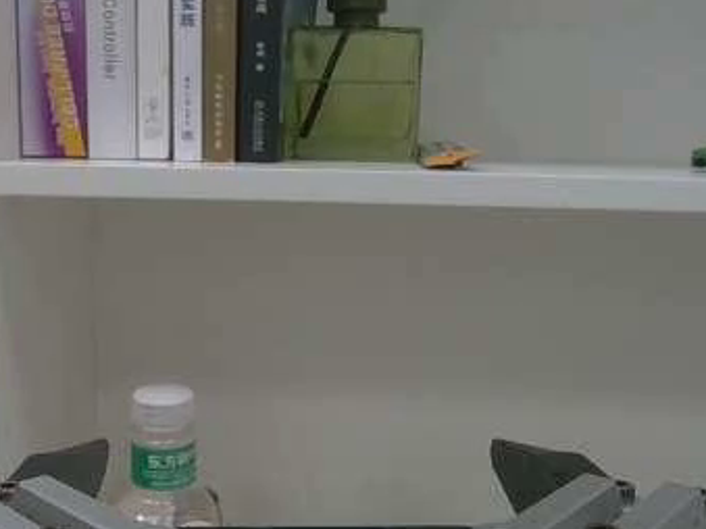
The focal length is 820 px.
Q: Of the two, the surface at x=255, y=386 and the surface at x=459, y=194, which is closest to the camera?
A: the surface at x=255, y=386 B: the surface at x=459, y=194
A: B
Q: Which is the far one, the surface at x=134, y=361 or the surface at x=155, y=46?
A: the surface at x=134, y=361 B: the surface at x=155, y=46
A: A
Q: what is distance of the surface at x=459, y=419 to the camera
A: 73.7 centimeters B: 154.7 centimeters C: 35.1 centimeters
A: A
Q: How far does the camera sit from the surface at x=702, y=388?
A: 8.1 centimeters B: 17.0 centimeters C: 74.7 centimeters D: 35.7 centimeters
A: C
Q: the depth at the surface at x=357, y=296?
A: 71.2 centimeters B: 153.9 centimeters C: 15.2 centimeters D: 32.9 centimeters
A: A
